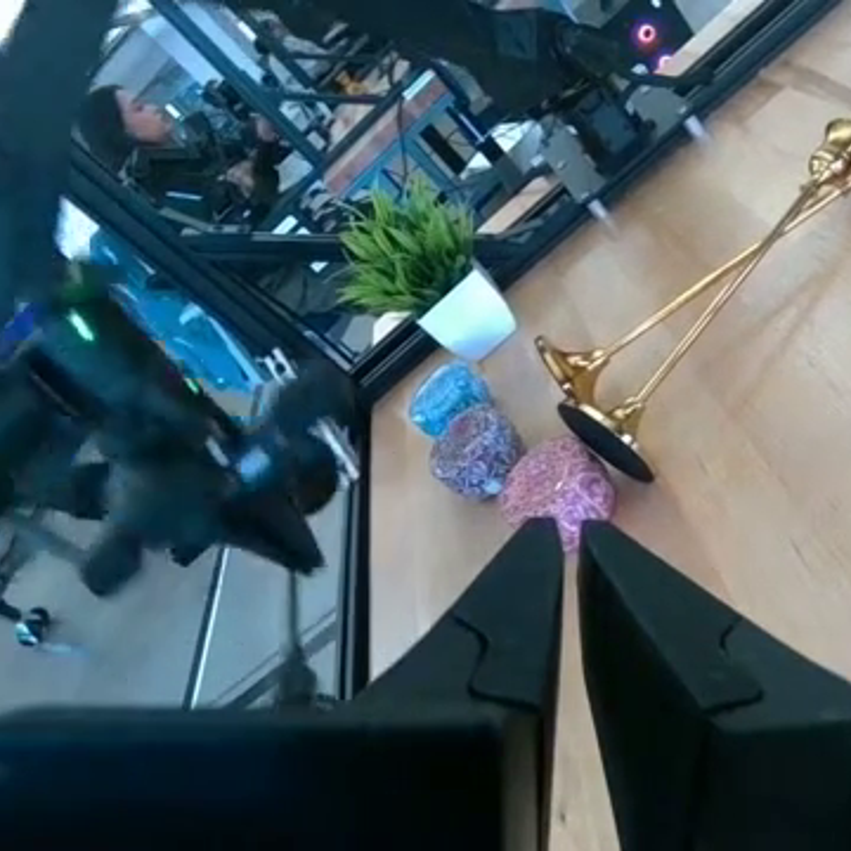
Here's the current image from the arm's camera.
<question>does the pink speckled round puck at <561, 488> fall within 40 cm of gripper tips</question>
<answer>Yes.</answer>
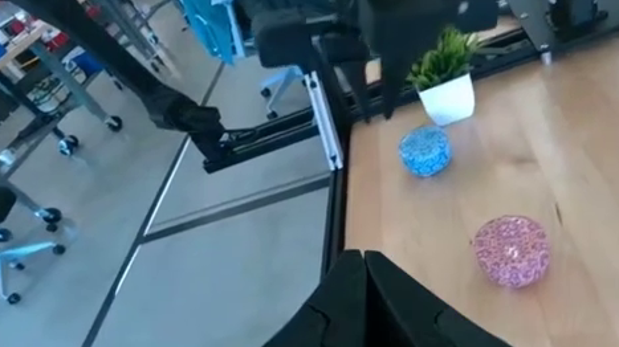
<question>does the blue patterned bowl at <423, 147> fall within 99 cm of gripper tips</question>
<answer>Yes.</answer>
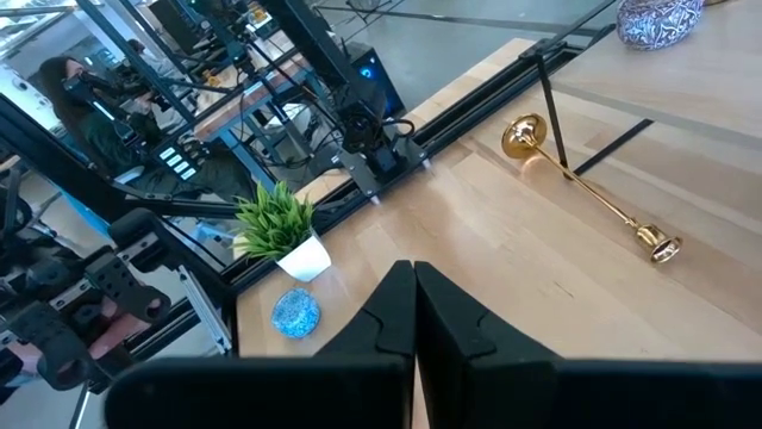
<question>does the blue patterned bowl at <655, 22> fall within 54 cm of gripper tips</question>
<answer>Yes.</answer>
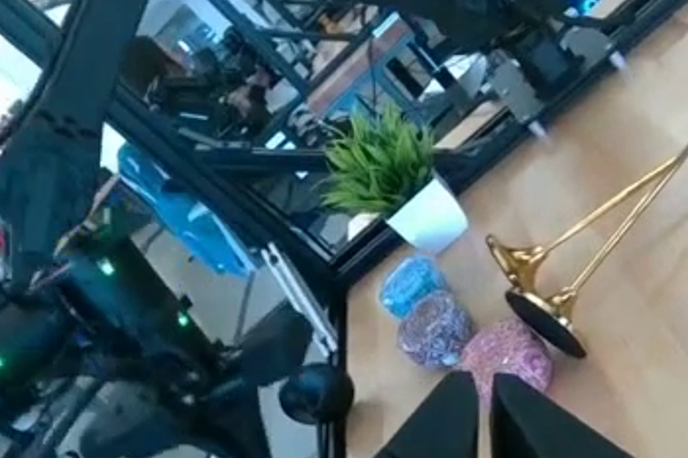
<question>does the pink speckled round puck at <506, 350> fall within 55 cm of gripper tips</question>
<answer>Yes.</answer>
